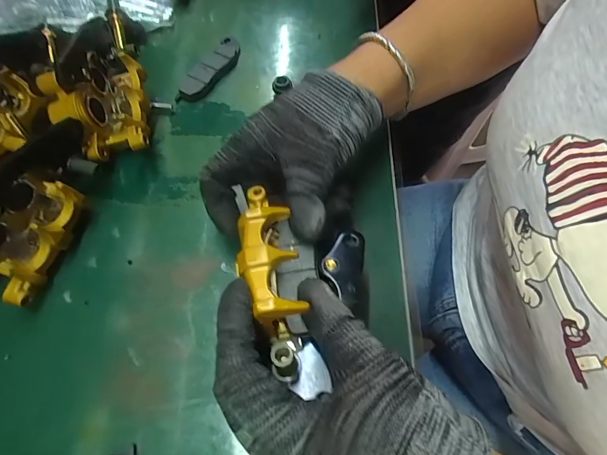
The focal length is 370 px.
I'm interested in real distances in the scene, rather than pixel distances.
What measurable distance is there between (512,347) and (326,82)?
0.22 metres

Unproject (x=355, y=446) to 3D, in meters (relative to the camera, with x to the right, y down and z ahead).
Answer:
(0.021, 0.089, 0.150)

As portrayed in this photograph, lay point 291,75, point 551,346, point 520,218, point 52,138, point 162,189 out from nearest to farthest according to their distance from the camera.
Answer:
point 551,346 → point 520,218 → point 52,138 → point 162,189 → point 291,75

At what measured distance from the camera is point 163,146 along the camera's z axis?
32.3cm

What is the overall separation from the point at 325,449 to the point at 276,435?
0.02 metres

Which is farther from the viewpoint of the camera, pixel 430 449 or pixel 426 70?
pixel 426 70

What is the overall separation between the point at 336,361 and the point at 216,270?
0.13m

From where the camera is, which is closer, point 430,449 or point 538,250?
point 430,449

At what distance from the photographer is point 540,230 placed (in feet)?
0.60

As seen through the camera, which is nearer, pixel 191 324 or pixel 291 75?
pixel 191 324

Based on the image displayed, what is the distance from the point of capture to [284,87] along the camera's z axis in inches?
13.33

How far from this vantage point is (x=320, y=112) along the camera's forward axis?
23.0 centimetres

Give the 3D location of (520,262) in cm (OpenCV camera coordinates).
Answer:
(11.7, 1.9, 19.9)

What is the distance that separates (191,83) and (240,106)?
51 mm

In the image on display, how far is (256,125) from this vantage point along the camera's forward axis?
235mm

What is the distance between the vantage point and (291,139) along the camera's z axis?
23.3 centimetres

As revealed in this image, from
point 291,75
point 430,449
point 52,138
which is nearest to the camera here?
point 430,449

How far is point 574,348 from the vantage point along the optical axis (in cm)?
16.2

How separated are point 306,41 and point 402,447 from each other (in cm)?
36.5

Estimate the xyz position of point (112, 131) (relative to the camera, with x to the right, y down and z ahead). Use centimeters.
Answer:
(-15.9, -8.0, 30.9)

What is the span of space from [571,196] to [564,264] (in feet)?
0.10

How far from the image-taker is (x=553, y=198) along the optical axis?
0.581 ft

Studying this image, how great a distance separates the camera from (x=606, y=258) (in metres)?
0.15
